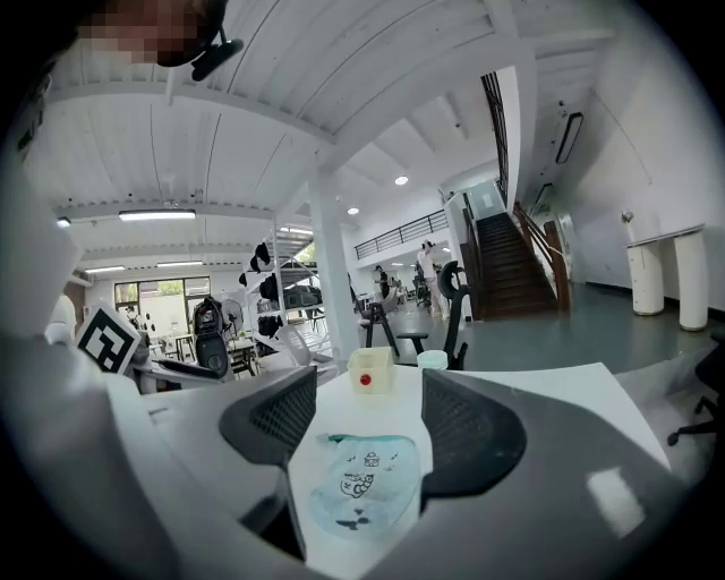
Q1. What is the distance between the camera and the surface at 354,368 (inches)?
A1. 18.0 inches

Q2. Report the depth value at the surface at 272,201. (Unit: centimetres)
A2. 247.6 centimetres

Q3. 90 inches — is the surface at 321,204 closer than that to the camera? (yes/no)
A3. Yes

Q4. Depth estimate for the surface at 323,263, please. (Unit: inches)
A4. 68.5 inches

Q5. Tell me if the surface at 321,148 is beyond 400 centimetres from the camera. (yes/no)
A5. No

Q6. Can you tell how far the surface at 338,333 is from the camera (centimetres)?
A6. 166.7 centimetres

